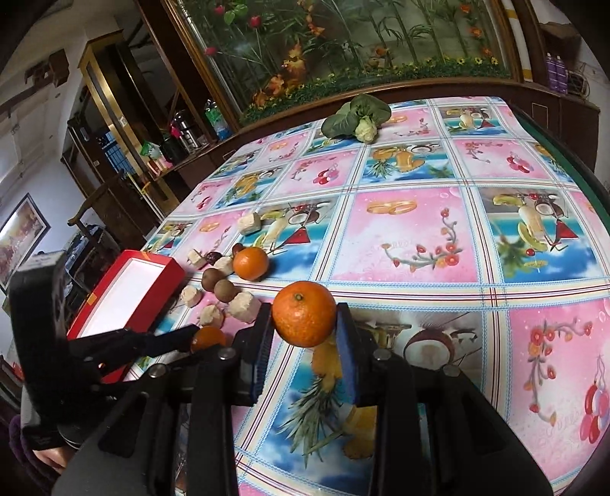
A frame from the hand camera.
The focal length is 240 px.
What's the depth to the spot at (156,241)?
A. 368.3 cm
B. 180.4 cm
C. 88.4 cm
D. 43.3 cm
D. 43.3 cm
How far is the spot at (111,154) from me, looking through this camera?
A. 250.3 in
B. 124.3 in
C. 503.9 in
B. 124.3 in
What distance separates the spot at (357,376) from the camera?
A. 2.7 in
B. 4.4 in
A. 2.7 in
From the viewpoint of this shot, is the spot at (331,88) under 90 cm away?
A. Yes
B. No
B. No
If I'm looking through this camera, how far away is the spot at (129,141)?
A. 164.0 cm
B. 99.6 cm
A. 164.0 cm
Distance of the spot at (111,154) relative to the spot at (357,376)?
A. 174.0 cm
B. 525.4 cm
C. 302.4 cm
B. 525.4 cm
